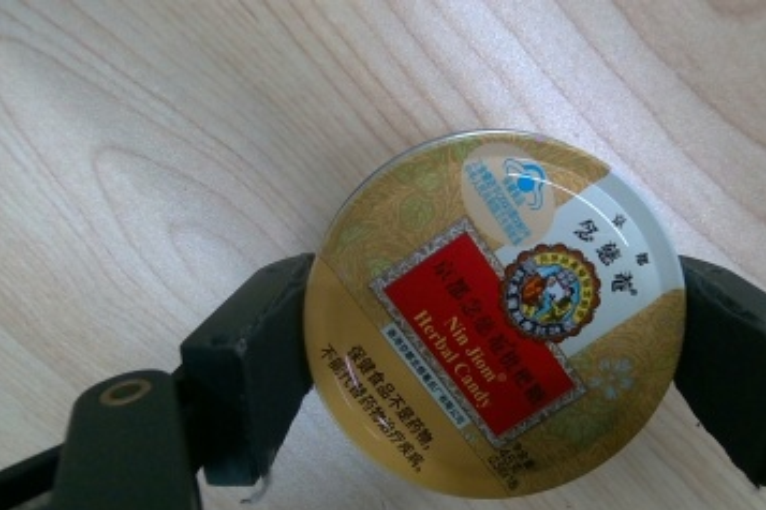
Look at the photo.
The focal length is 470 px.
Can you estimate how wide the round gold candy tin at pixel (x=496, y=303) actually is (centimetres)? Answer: 6.4
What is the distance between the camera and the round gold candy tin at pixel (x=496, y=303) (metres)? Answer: 0.078
